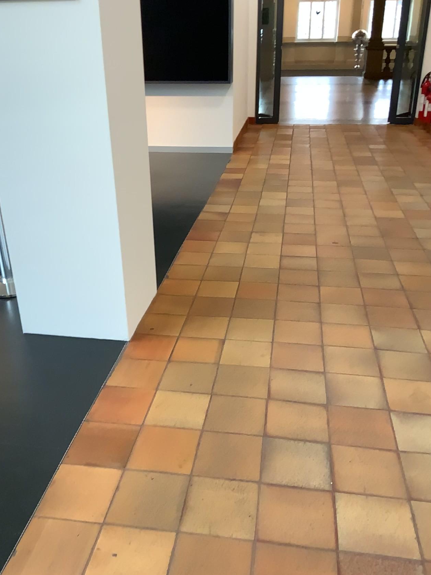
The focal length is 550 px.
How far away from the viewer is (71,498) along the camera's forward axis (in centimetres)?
189

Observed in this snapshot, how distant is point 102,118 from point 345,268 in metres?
2.02

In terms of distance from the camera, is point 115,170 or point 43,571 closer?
point 43,571

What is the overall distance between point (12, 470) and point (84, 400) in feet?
1.55

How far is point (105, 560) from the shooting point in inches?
65.5

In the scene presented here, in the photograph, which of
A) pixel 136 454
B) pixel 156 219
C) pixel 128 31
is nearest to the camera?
pixel 136 454

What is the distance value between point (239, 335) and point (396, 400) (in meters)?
0.87

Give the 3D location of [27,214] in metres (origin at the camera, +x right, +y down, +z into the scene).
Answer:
(-0.90, -0.35, 2.63)

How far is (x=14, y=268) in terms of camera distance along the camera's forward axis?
9.10ft

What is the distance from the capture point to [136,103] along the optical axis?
9.20 feet

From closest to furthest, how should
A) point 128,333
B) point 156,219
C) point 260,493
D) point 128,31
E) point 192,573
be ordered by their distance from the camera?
point 192,573
point 260,493
point 128,31
point 128,333
point 156,219

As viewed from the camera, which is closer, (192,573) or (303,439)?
(192,573)

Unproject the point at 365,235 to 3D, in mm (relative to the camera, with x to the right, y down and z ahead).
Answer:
(1185, -413, 4364)

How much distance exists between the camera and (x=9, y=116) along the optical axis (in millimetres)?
2439

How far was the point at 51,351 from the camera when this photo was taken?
9.18 feet

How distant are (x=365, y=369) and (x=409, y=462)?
2.05 feet

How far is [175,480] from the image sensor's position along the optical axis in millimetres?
1972

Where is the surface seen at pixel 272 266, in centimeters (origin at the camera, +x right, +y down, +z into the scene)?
(39, -15, 378)

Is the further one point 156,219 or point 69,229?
point 156,219

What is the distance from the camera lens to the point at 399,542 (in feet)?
5.67

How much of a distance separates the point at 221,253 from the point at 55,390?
6.07 ft

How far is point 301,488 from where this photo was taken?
1934mm

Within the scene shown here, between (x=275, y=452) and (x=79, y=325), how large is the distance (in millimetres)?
1280
